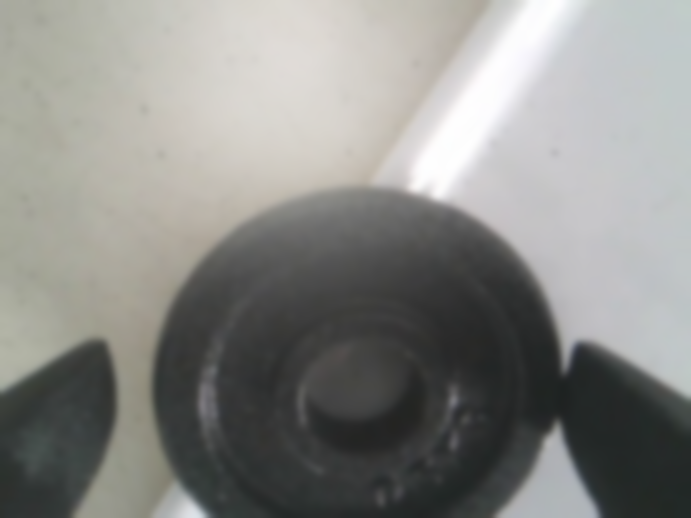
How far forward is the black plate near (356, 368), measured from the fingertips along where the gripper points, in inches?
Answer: 0.4 inches
